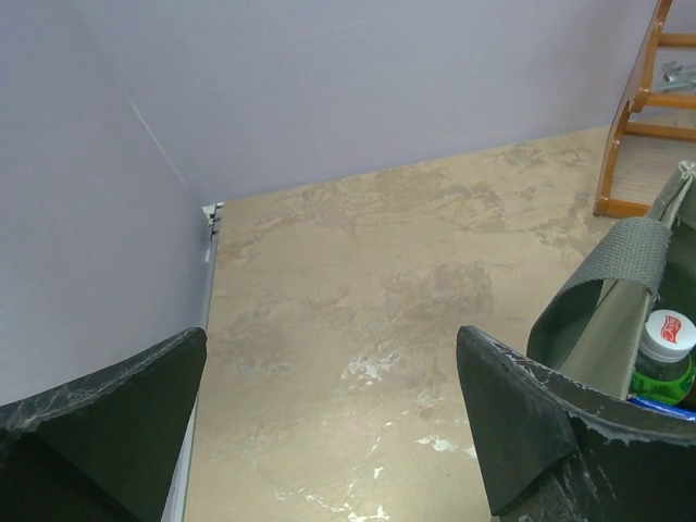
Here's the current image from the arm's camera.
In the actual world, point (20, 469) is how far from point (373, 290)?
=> ~525mm.
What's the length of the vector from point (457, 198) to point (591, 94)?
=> ~260mm.
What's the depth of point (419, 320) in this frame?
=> ~543mm.
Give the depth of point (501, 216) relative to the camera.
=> ~614mm.
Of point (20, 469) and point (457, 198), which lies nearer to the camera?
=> Point (20, 469).
